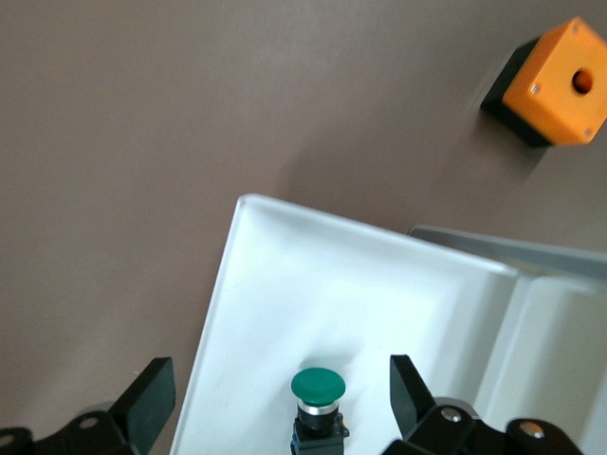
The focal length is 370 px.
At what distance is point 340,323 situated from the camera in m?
0.283

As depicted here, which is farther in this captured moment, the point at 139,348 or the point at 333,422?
the point at 139,348

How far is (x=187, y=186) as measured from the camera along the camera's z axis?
327 millimetres

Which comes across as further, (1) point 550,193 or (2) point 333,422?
(1) point 550,193

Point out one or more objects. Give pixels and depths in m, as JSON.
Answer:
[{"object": "shallow white tray", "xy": [303, 285], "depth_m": 0.275}]

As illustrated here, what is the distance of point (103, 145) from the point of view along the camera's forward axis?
12.27 inches

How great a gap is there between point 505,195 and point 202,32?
33.1cm

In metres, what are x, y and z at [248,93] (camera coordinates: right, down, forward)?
(-0.051, -0.121, 0.326)

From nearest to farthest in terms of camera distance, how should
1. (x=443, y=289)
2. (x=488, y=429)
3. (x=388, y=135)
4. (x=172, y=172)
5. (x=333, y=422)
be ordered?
(x=488, y=429) < (x=333, y=422) < (x=443, y=289) < (x=172, y=172) < (x=388, y=135)

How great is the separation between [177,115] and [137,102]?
35 millimetres

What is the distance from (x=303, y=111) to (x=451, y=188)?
16.5 cm

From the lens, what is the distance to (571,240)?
0.398 metres

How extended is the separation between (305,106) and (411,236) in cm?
15.9

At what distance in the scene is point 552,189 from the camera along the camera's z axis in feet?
1.261

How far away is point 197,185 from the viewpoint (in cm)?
32.9

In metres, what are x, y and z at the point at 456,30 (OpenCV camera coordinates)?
(0.144, -0.190, 0.348)

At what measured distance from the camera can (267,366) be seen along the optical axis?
0.276 meters

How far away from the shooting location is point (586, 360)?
0.700 feet
